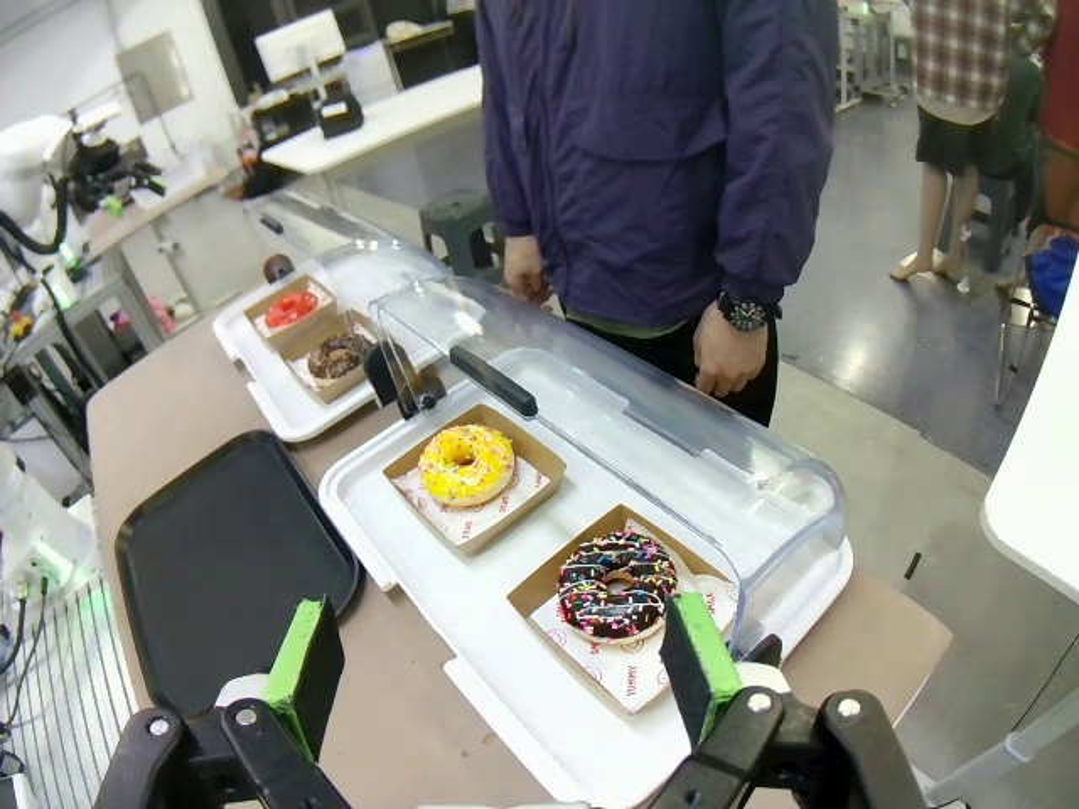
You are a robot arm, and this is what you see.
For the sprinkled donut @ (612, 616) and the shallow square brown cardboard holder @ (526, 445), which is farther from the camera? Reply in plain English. Seen from the camera, of the sprinkled donut @ (612, 616) and the shallow square brown cardboard holder @ (526, 445) the further one is the shallow square brown cardboard holder.
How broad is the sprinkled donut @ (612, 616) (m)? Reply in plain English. The breadth of the sprinkled donut @ (612, 616) is about 0.090 m.
